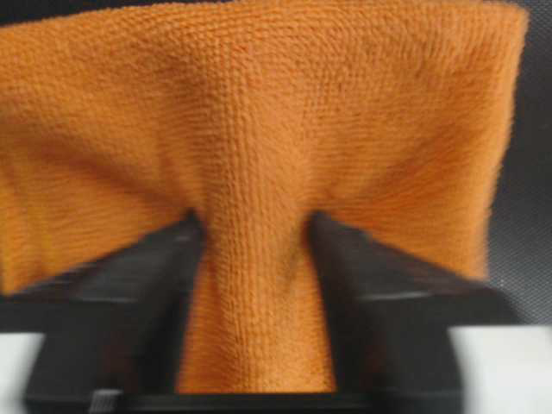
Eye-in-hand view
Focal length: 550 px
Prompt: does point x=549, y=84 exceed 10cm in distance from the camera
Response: yes

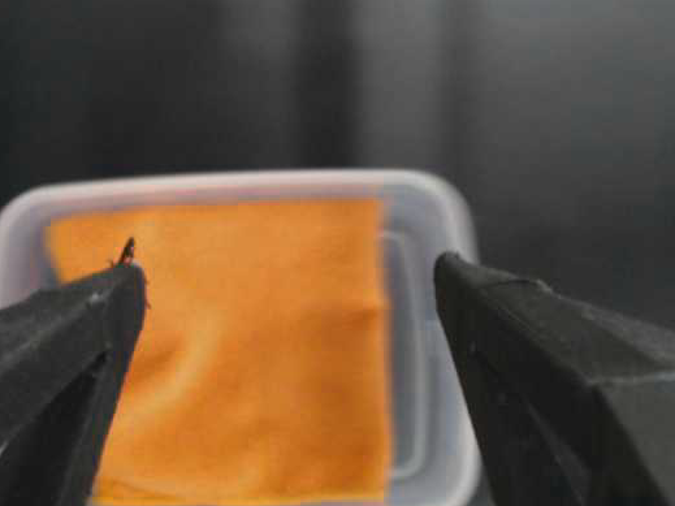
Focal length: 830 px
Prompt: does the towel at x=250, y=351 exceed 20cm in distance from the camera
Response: yes

